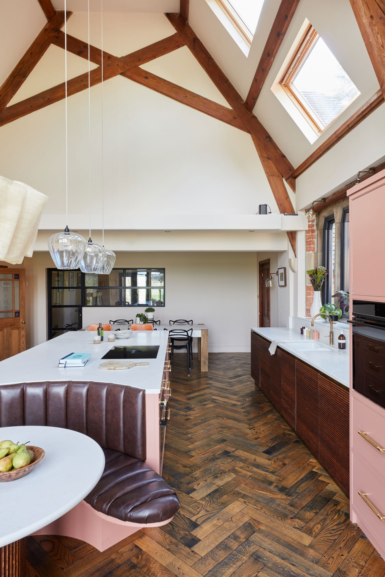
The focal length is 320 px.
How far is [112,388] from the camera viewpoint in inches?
85.0

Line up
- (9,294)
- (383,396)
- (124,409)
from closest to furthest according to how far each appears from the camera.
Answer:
(383,396) < (124,409) < (9,294)

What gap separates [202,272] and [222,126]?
130 inches

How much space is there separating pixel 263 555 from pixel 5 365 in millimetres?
2281

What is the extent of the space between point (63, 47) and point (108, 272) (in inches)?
167

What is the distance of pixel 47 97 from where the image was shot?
5.03 meters

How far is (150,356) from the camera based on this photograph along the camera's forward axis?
298cm

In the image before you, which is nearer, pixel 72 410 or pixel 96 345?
pixel 72 410

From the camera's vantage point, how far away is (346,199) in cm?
374

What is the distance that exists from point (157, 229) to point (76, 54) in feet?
10.2

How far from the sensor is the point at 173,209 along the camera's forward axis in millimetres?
4980

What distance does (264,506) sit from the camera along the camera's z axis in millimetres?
2236

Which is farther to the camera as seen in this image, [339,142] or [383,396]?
[339,142]

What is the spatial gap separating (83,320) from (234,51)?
5.94 m

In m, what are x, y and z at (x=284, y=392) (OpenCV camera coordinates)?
(0.99, 1.12, 3.45)

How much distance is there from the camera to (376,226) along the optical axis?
183cm

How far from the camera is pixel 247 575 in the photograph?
1.70m

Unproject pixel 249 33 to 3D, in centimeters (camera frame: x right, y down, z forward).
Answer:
(71, -314, 394)

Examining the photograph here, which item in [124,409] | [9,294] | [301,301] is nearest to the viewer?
[124,409]

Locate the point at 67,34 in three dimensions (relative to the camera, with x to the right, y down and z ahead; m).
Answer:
(-1.97, -4.00, 5.04)

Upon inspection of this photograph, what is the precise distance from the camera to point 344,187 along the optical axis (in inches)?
138

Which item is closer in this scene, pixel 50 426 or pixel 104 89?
pixel 50 426

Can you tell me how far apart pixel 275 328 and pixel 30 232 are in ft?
13.0
